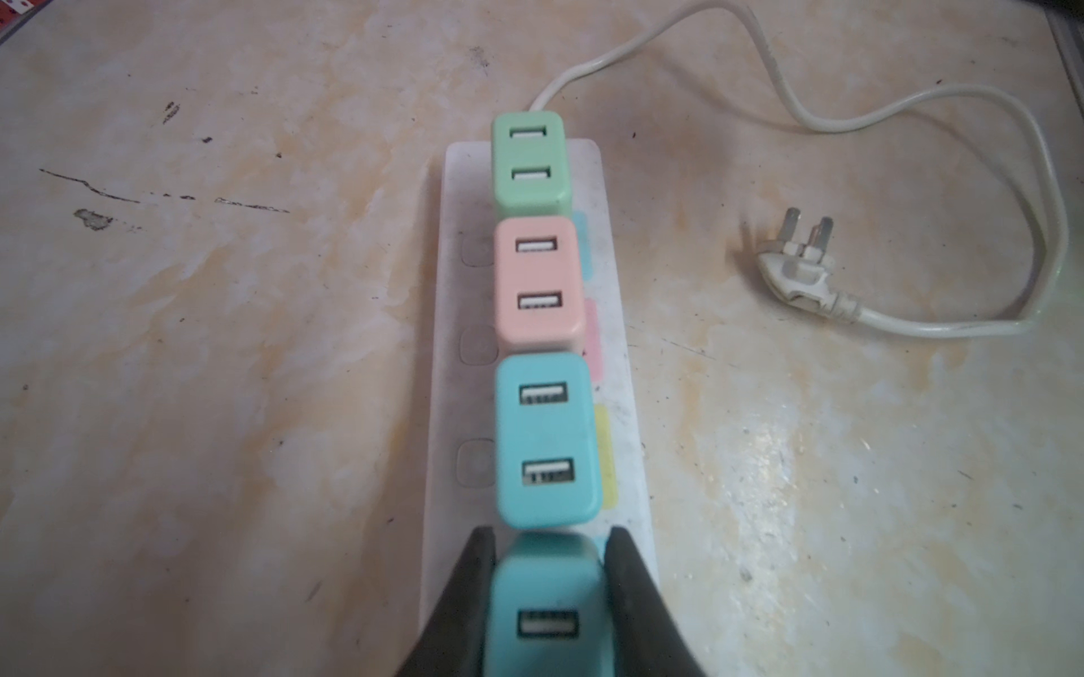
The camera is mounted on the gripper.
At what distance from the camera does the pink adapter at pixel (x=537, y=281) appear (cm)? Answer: roughly 10.9 cm
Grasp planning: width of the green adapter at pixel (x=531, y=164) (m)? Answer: roughly 0.025 m
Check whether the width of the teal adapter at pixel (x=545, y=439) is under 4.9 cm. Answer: yep
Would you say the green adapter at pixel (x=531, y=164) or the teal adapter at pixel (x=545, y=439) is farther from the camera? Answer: the green adapter
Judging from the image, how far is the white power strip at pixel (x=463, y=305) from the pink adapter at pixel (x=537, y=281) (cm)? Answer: roughly 5.6 cm
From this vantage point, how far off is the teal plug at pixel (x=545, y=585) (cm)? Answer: roughly 7.8 cm
